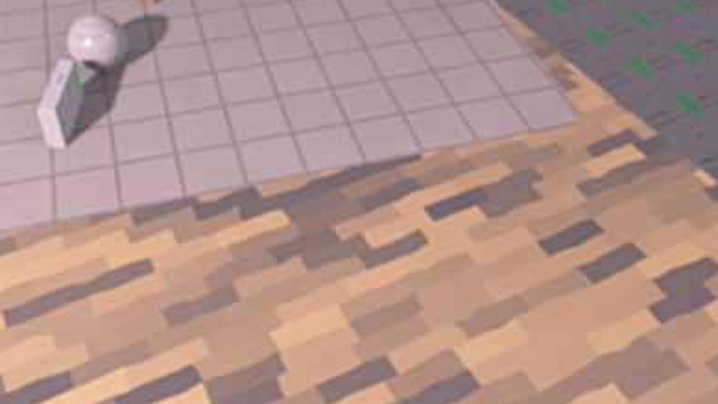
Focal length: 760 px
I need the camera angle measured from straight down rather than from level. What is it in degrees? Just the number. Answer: 42
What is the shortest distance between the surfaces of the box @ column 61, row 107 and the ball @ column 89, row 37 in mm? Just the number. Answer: 17
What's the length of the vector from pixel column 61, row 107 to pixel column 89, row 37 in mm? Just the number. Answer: 67
